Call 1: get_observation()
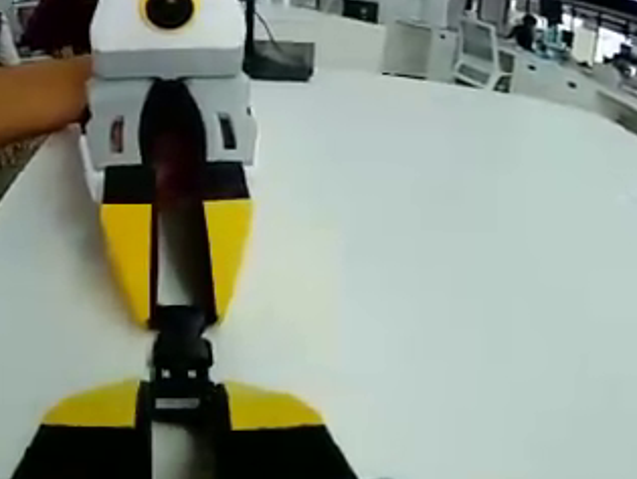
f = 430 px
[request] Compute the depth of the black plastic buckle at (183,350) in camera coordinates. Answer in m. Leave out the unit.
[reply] 0.136
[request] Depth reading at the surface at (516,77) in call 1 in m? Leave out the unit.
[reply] 2.811
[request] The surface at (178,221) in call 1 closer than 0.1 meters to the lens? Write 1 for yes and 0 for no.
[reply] 0
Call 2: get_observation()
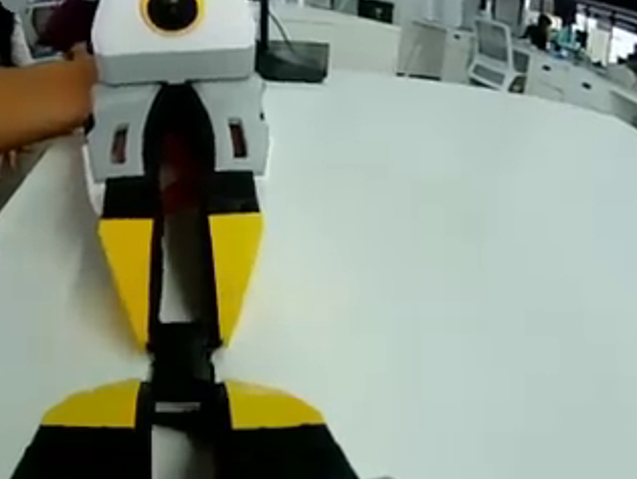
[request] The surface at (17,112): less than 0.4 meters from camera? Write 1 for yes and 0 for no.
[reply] 1
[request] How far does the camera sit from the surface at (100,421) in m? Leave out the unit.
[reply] 0.082
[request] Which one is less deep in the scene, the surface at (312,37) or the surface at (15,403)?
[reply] surface at (15,403)
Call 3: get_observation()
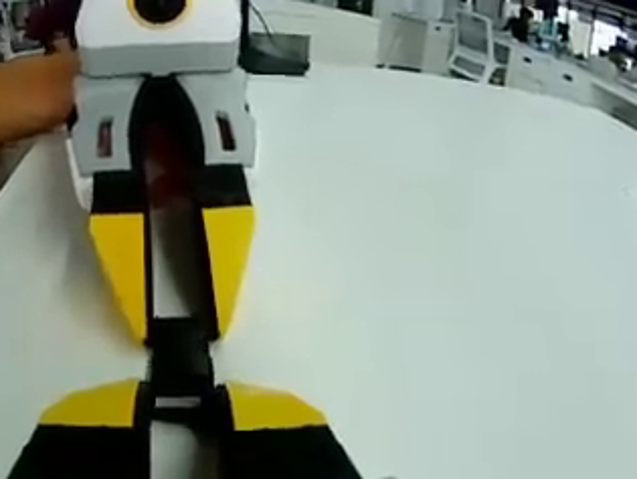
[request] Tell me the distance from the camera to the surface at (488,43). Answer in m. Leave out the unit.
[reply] 2.848
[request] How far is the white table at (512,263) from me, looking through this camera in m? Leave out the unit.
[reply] 0.234
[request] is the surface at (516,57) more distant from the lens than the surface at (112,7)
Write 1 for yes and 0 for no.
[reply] 1
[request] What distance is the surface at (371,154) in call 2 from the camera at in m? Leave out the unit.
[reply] 0.345
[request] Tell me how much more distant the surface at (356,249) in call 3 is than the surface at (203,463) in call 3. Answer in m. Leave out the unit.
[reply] 0.109
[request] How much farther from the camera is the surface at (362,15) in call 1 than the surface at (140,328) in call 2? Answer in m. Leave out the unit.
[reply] 4.564
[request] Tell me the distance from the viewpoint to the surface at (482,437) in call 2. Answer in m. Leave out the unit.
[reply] 0.135
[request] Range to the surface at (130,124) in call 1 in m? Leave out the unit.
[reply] 0.173
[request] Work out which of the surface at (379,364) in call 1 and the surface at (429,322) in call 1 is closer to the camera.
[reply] surface at (379,364) in call 1
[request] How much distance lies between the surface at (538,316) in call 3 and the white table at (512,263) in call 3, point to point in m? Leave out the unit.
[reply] 0.044
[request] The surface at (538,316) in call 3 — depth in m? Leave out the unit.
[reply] 0.197
